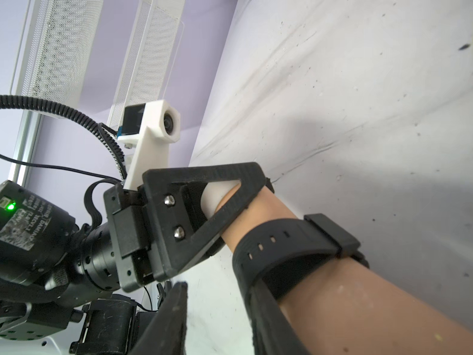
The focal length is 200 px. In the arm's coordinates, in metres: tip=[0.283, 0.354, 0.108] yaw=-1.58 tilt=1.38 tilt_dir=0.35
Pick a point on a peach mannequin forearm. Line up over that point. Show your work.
Peach mannequin forearm: pixel (383, 312)
Going straight down, the gripper lands at: (345, 311)
Error right in the picture ≈ 0.044 m
Error up in the picture ≈ -0.011 m
Picture right, in the arm's axes = (cos(yaw), sin(yaw)) = (cos(-1.58), sin(-1.58)) = (-0.009, -1.000)
Picture up, in the arm's axes = (-sin(yaw), cos(yaw)) = (1.000, -0.009)
Move = error right · picture right + error up · picture up = 0.044 · (-0.009, -1.000) + (-0.011) · (1.000, -0.009) = (-0.011, -0.044) m
New position = tip + move = (0.283, 0.354) + (-0.011, -0.044) = (0.272, 0.310) m
Length of the move = √((-0.011)² + (-0.044)²) = 0.045 m
Lined up before the move (within 0.02 m)? 0.045 ≥ 0.02, so no
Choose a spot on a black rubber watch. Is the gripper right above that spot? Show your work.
Black rubber watch: pixel (290, 237)
Going straight down, the gripper lands at: (345, 311)
Error right in the picture ≈ 0.031 m, ignoring height (the point only appears left of the landing spot because of the viewpoint)
Error up in the picture ≈ 0.017 m
Picture right, in the arm's axes = (cos(yaw), sin(yaw)) = (cos(-1.58), sin(-1.58)) = (-0.009, -1.000)
Picture up, in the arm's axes = (-sin(yaw), cos(yaw)) = (1.000, -0.009)
Move = error right · picture right + error up · picture up = 0.031 · (-0.009, -1.000) + 0.017 · (1.000, -0.009) = (0.017, -0.031) m
New position = tip + move = (0.283, 0.354) + (0.017, -0.031) = (0.300, 0.323) m
Length of the move = √(0.017² + (-0.031)²) = 0.035 m
Lined up (within 0.02 m)? 0.035 ≥ 0.02, so no
